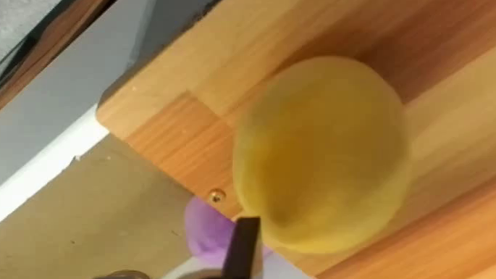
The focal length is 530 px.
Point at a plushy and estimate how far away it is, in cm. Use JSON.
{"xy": [321, 156], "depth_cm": 16.5}
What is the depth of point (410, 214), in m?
0.253
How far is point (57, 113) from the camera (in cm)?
25.7
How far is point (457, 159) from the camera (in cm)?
22.9
